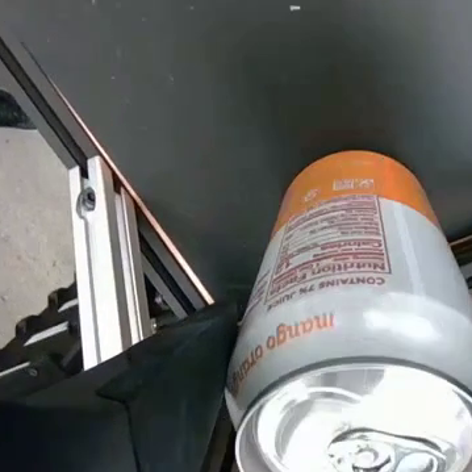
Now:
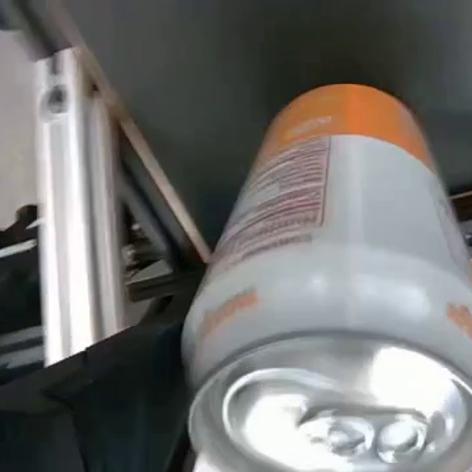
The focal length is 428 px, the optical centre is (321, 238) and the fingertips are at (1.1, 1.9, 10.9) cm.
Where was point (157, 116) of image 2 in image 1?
[172, 197]
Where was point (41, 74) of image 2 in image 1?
[75, 179]
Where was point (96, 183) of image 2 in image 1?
[123, 266]
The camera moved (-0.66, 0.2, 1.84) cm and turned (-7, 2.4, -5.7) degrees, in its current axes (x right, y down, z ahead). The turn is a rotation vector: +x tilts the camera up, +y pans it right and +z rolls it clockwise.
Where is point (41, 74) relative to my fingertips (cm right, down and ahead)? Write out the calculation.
Match in image 1: (75, 179)
Lens distortion: small
With the camera's turn undone = (75, 179) rotated by (7, -2.4, 5.7) degrees = (53, 96)
Shift in y = 96 − 74 = 22 px
Pixels from centre = 96 − 238 = -142 px
Depth = (focal length × move down − pixels from centre × move ahead) / shift = (428 × 0.2 − (-142) × 1.84) / 22 = (85.6 − (-261.28)) / 22 = 346.88 / 22 = 15.8 cm
Right of the camera ≈ -10.5 cm
Down from the camera ≈ -6.2 cm
From the fingertips = (right, down, depth) − fingertips = (-10.5, -6.2, 15.8) − (1.1, 1.9, 10.9) = (-11.6, -8.1, 4.9) cm
If I closed now, would that point be between the fingertips? no
